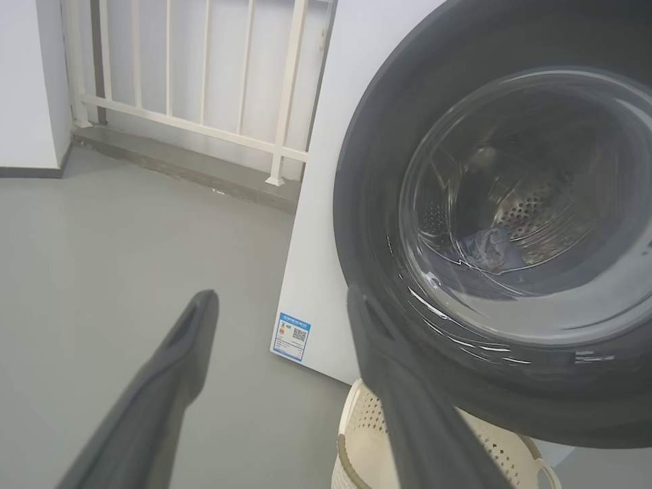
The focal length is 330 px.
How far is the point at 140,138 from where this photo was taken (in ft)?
4.798

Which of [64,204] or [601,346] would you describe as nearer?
[601,346]

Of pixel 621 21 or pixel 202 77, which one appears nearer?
pixel 621 21

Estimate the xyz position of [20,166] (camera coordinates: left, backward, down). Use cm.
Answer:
(120.7, -115.4, -31.1)

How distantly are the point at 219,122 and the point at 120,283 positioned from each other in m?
0.742

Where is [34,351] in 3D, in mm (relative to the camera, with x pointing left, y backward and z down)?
(547, -557, 203)

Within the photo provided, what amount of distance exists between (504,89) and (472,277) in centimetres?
26.5

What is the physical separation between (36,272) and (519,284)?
1.024 metres

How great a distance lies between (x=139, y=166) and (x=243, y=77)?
670mm

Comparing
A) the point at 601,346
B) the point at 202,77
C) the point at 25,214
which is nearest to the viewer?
the point at 601,346

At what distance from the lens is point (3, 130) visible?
1.076m

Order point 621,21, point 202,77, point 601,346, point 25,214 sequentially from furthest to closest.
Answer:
point 202,77 > point 25,214 > point 601,346 > point 621,21

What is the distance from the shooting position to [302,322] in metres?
0.623

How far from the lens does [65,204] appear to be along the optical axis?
3.415ft

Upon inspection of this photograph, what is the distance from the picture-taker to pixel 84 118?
4.669 feet

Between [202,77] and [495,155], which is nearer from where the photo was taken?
[495,155]

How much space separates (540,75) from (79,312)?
0.893 m

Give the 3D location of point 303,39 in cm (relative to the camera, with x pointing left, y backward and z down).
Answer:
(7.0, -105.2, -67.1)

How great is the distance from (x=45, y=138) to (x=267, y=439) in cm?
139.2

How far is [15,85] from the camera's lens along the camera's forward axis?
104.0 centimetres

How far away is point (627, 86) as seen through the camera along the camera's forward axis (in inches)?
14.08

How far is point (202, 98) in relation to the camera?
3.888 feet

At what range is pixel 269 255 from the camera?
1034mm
